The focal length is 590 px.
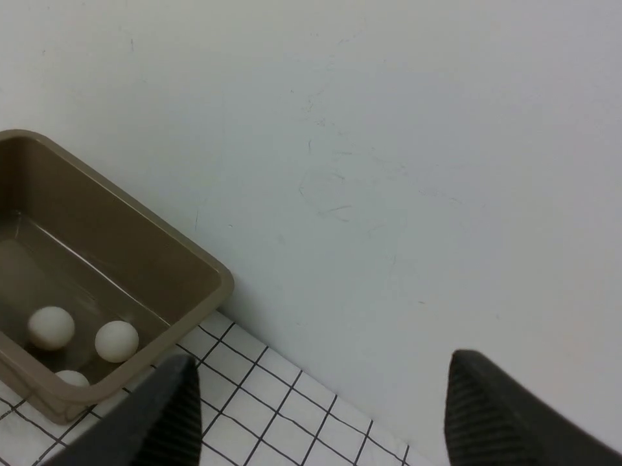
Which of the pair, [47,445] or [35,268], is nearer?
[47,445]

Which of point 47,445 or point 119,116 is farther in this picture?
point 119,116

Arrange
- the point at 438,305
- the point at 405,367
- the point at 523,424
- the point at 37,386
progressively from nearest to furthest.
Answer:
the point at 523,424 < the point at 37,386 < the point at 438,305 < the point at 405,367

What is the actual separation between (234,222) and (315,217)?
9.7 cm

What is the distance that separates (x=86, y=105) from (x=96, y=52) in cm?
6.3

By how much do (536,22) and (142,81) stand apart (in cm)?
37.8

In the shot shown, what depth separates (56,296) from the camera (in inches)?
24.01

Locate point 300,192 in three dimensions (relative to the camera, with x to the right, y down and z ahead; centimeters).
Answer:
(-1.0, -4.0, 58.6)

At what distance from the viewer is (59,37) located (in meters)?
0.63

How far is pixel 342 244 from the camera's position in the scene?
0.59m

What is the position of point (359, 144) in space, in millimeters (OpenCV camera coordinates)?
(45, -82, 540)

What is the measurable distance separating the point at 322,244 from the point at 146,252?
19.3 centimetres

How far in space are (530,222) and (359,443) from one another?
29.9 cm

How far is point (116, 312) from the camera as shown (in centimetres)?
62.6

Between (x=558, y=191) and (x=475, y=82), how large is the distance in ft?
0.37

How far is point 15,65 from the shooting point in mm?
669

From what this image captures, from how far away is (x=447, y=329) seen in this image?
22.91 inches

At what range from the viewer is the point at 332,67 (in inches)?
20.52

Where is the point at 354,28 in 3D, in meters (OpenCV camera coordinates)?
(0.037, -0.173, 0.500)

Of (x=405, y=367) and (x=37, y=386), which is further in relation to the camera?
(x=405, y=367)

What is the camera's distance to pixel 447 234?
1.777ft

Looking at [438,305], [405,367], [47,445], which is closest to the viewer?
[47,445]

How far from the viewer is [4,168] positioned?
24.92 inches
